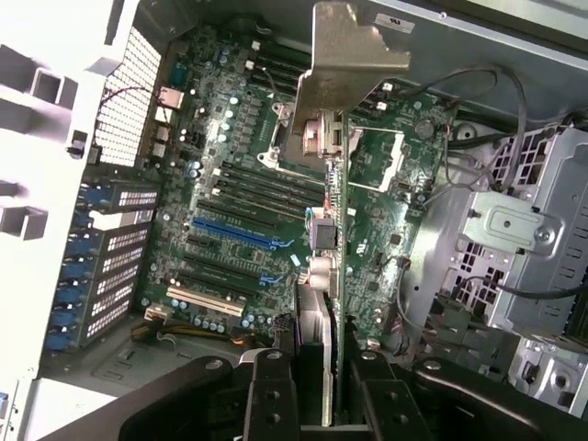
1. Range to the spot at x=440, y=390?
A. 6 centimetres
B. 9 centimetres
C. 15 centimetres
B
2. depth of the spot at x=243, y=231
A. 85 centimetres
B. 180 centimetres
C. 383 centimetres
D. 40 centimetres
D
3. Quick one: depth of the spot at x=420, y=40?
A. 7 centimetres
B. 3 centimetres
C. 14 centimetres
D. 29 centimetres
D
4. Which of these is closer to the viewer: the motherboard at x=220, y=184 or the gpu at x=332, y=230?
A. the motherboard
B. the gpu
B
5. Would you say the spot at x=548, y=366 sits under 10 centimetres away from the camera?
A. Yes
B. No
B
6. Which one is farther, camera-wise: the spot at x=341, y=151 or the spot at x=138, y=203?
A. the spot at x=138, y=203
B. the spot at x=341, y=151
A
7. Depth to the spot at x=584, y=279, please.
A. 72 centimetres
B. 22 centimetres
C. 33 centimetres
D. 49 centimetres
C
